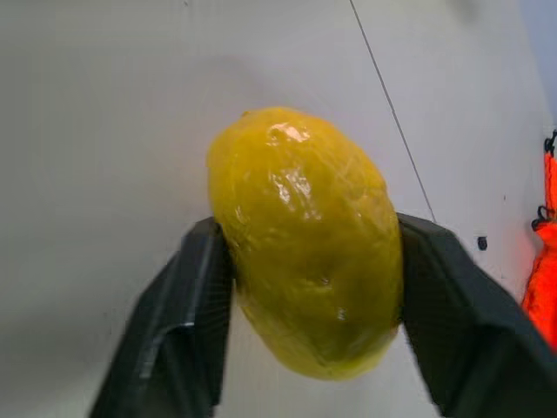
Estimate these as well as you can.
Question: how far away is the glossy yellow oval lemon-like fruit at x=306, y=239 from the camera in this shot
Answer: Approximately 2.8 in.

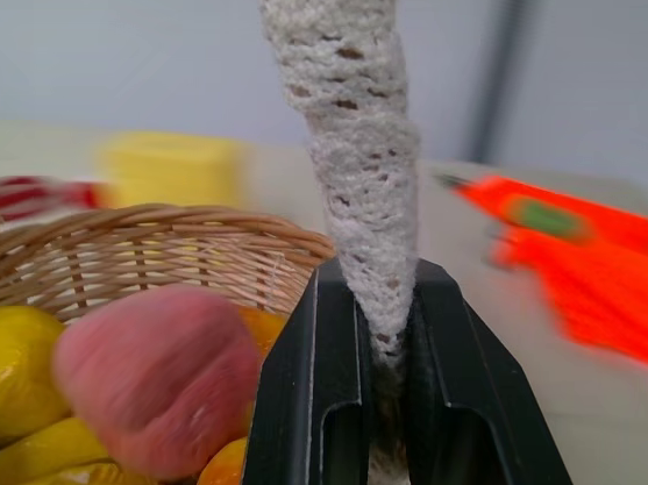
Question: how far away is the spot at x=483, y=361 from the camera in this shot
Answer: Approximately 2.4 in.

